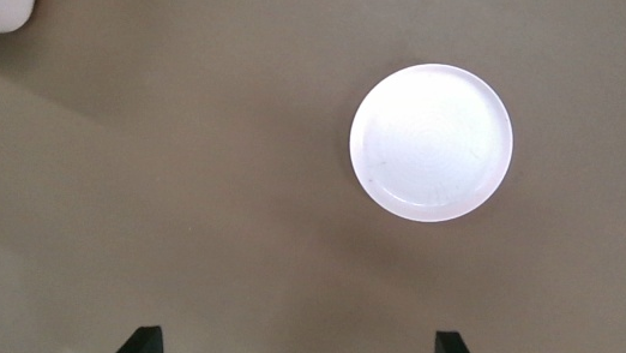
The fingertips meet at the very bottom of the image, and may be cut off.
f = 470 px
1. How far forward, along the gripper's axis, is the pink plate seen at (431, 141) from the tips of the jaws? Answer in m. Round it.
0.39 m.
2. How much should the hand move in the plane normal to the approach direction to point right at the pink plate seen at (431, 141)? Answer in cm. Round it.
13 cm right / 5 cm up.
